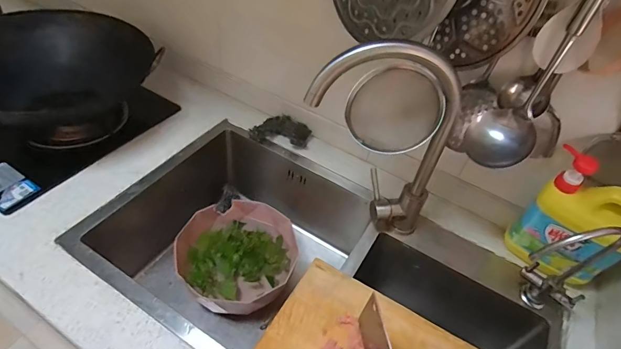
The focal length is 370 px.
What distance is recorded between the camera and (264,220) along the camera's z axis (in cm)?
85.3

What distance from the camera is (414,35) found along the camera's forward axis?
53.2cm

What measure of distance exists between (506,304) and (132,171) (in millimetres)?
730

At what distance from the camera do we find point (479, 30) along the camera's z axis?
1.685ft

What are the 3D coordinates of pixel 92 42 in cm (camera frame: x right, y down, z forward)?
(-50.3, -30.5, 86.0)

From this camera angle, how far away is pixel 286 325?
1.779ft

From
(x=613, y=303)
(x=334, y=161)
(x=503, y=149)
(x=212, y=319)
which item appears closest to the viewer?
(x=503, y=149)

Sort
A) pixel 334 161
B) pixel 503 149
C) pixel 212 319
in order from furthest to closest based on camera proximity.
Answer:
pixel 334 161 → pixel 212 319 → pixel 503 149

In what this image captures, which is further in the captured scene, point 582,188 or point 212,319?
point 212,319

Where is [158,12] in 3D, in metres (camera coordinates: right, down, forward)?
(-0.663, -0.707, 1.627)

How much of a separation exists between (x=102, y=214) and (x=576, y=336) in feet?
2.703

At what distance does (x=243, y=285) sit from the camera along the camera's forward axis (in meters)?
0.774

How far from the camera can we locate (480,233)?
730 millimetres

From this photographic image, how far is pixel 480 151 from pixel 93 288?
60.5 cm

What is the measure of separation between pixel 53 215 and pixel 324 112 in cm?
55.0

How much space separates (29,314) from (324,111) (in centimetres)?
109.7

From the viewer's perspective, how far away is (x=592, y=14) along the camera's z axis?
1.433 feet

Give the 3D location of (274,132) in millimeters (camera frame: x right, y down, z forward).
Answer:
(-83, -96, 851)

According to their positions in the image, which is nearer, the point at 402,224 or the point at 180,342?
the point at 180,342

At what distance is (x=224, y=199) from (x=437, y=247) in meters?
0.506

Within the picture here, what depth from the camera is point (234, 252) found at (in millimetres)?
814

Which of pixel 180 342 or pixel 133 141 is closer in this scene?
pixel 180 342

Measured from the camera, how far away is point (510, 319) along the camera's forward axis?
2.126ft
